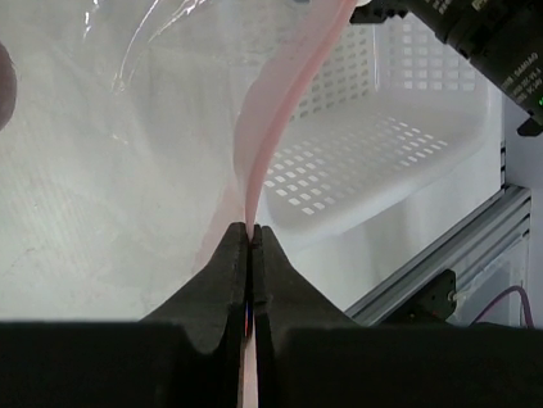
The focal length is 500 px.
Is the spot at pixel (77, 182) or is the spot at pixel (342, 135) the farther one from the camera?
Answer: spot at pixel (342, 135)
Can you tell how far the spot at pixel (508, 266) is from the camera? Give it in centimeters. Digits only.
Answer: 78.1
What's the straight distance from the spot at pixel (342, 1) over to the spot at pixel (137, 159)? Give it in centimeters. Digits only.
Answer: 23.7
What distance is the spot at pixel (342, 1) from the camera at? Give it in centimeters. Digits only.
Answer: 15.6
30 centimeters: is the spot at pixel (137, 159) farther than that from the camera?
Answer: yes
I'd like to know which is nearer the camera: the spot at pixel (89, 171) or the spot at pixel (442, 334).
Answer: spot at pixel (442, 334)
